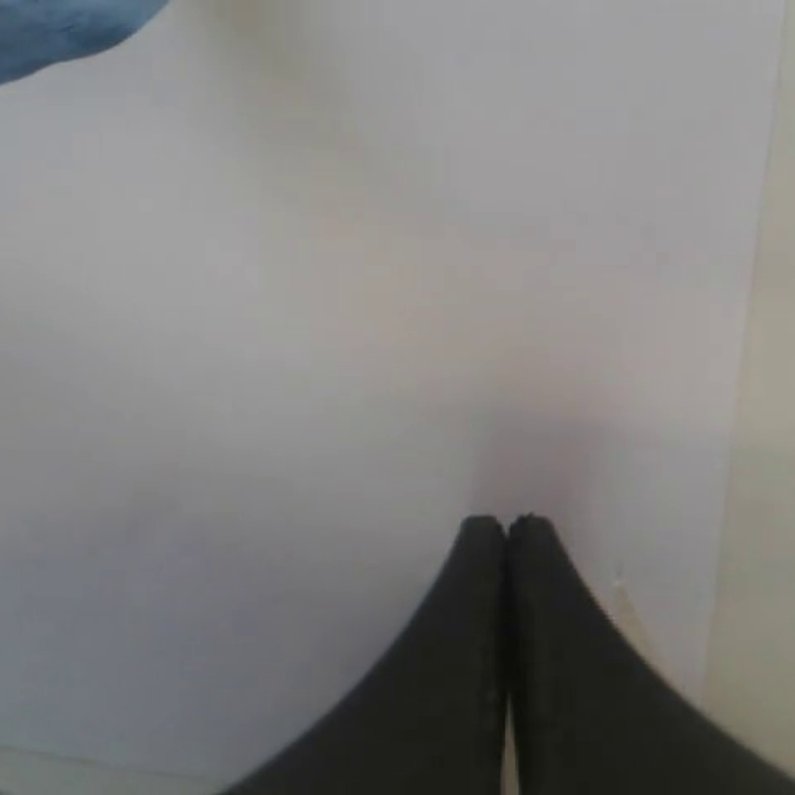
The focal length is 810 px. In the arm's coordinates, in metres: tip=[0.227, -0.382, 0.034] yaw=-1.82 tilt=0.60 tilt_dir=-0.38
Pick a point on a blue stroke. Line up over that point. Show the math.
Blue stroke: at (42, 37)
Going straight down, the gripper lands at: (495, 576)
Offset right in the picture ≈ -0.085 m
Offset up in the picture ≈ 0.097 m
Picture right, in the arm's axes = (cos(yaw), sin(yaw)) = (cos(-1.82), sin(-1.82)) = (-0.247, -0.969)
Picture up, in the arm's axes = (-sin(yaw), cos(yaw)) = (0.969, -0.247)
Move = offset right × picture right + offset up × picture up = -0.085 × (-0.247, -0.969) + 0.097 × (0.969, -0.247) = (0.115, 0.058) m
Target = tip + move = (0.227, -0.382) + (0.115, 0.058) = (0.342, -0.324) m
Distance to move = √(0.115² + 0.058²) = 0.129 m
Lined up before moving (within 0.02 m)? 0.129 ≥ 0.02, so no
